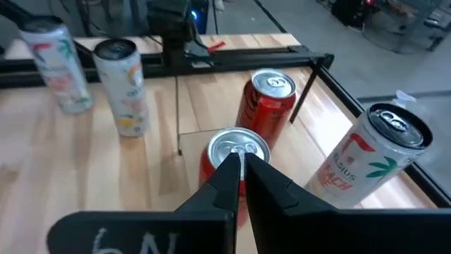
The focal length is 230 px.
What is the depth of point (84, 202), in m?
0.31
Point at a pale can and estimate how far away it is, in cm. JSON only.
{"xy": [387, 138], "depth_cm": 18.7}
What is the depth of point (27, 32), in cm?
31.0
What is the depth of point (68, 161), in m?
0.35
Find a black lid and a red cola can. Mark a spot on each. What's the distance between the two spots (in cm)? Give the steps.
Black lid: pixel (395, 123), depth: about 20.0 cm
Red cola can: pixel (268, 99), depth: about 25.7 cm
Gap across the image: about 10.5 cm
Depth gap = 25.7 - 20.0 = 5.7 cm
Distance = sqrt(gap across the image^2 + depth gap^2) = sqrt(10.5^2 + 5.7^2) = 11.9 cm
